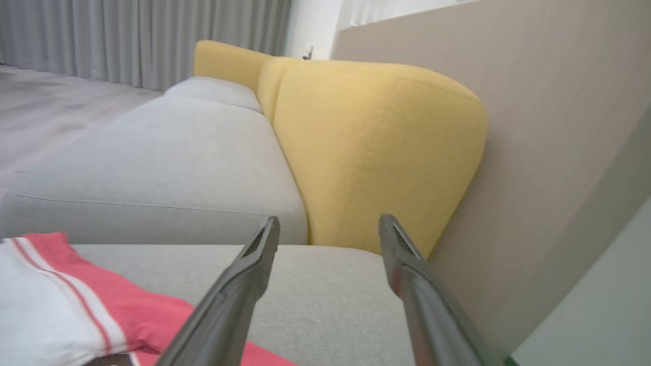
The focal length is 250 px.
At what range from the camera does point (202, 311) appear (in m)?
0.07

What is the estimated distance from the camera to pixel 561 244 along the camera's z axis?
16.92 inches

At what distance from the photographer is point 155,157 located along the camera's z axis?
0.54 metres

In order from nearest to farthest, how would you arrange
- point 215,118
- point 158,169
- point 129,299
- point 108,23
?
point 129,299 < point 158,169 < point 215,118 < point 108,23

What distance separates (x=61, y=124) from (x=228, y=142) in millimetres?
1461

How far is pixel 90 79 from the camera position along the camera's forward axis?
2.56 m

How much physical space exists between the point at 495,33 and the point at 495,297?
58.5cm

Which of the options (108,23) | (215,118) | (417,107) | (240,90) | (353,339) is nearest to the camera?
(353,339)

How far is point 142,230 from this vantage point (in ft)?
1.46

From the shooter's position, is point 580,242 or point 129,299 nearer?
point 129,299

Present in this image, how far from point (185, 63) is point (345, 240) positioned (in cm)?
328.6

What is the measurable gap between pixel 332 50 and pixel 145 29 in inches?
94.71

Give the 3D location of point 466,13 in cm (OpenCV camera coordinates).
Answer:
(36.6, -49.6, 63.5)

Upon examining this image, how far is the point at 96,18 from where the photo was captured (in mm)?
2396

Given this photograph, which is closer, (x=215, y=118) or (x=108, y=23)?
(x=215, y=118)

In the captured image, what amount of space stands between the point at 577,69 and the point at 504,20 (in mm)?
224

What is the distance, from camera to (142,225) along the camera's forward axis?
1.458 feet

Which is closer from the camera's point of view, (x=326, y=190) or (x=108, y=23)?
(x=326, y=190)

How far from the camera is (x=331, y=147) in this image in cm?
55.6

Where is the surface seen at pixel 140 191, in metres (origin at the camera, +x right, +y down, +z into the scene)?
(-0.342, -0.022, 0.456)

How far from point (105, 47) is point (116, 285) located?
3.60m

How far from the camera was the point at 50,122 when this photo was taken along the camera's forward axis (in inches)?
55.32

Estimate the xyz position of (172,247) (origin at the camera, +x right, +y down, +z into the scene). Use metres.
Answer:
(-0.211, 0.061, 0.341)
